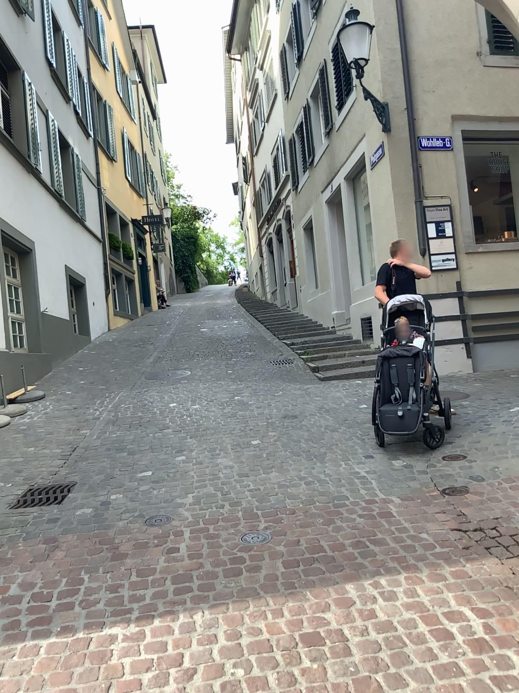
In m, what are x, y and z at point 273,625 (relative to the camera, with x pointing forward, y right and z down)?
(2.45, 0.06, 1.22)

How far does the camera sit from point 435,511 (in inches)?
140

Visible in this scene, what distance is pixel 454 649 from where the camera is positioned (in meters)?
2.21

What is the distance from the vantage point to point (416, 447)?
4.69 m

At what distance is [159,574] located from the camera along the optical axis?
116 inches

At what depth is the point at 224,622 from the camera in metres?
2.49

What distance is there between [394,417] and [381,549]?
5.82 ft

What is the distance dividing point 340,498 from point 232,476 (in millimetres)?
884

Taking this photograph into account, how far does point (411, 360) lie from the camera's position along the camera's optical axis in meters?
4.92

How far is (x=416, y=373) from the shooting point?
4.95m

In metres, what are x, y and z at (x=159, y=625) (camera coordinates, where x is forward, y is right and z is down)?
(2.50, -0.43, 1.24)

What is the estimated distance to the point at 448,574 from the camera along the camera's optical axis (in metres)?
2.79

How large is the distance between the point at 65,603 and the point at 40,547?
2.28 ft

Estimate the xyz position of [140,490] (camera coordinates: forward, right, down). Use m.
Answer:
(4.21, -0.86, 1.10)

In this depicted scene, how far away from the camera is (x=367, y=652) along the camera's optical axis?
2.23 meters

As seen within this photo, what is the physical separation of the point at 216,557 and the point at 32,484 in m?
2.15

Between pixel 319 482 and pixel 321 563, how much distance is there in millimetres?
1170
